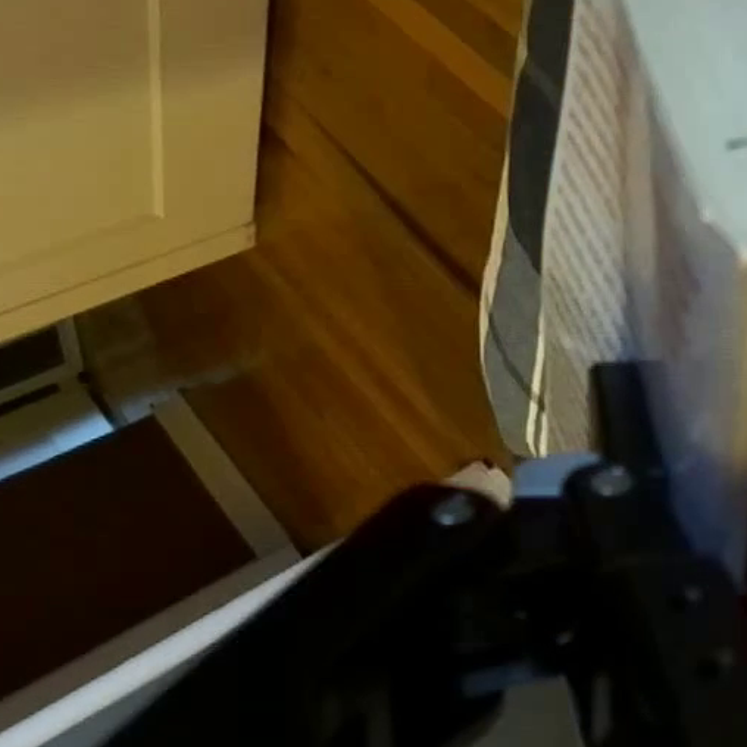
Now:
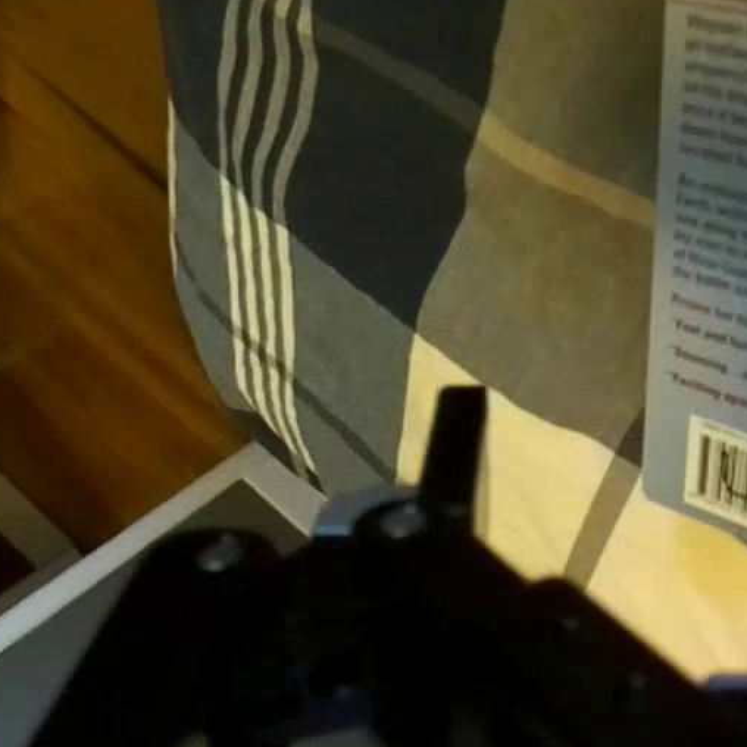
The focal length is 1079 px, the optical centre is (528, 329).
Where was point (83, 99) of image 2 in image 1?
[353, 146]
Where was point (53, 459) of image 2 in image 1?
[283, 460]
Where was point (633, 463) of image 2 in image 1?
out of view
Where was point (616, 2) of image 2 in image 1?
out of view
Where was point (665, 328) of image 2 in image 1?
out of view
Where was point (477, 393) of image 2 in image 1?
moved
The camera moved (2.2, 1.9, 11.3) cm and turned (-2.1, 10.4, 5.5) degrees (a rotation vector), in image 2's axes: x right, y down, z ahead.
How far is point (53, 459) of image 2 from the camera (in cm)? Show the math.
Match in image 1: (283, 460)
Lens distortion: small
Without the rotation = (283, 460) rotated by (2.1, -10.4, -5.5) degrees = (81, 460)
Disparity in x = 81 - 53 = 28 px
Pixels from centre = 81 - 528 = -447 px
Depth = (focal length * move right - pixels from centre * move ahead) / disparity = (1079 * 2.2 - (-447) * 11.3) / 28 = (2373.8 - (-5051.1)) / 28 = 7424.9 / 28 = 265.2 cm
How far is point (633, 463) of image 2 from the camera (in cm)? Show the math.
Match in image 1: out of view, so can't triangulate
Depth ≈ 30.7 cm
